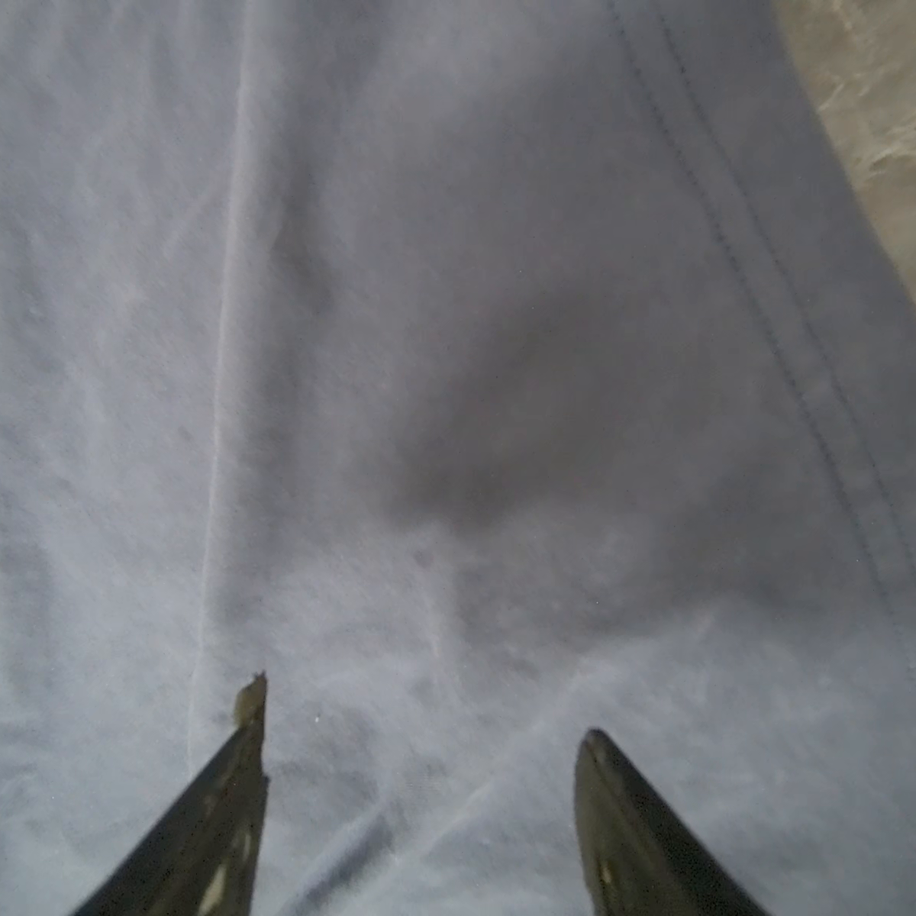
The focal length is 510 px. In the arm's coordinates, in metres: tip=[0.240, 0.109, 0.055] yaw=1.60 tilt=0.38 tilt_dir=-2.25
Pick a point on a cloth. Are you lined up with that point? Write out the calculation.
Cloth: at (277, 356)
Where the gripper would land: (470, 620)
Offset right in the picture: about -0.050 m
Offset up in the picture: about 0.064 m
Picture right, in the arm's axes = (cos(yaw), sin(yaw)) = (cos(1.60), sin(1.60)) = (-0.029, 1.000)
Picture up, in the arm's axes = (-sin(yaw), cos(yaw)) = (-1.000, -0.029)
Move = offset right * picture right + offset up * picture up = -0.050 * (-0.029, 1.000) + 0.064 * (-1.000, -0.029) = (-0.063, -0.052) m
Target = tip + move = (0.240, 0.109) + (-0.063, -0.052) = (0.177, 0.057) m
Length of the move = sqrt((-0.063)^2 + (-0.052)^2) = 0.082 m
Lined up (within 0.02 m)? 0.082 >= 0.02, so no
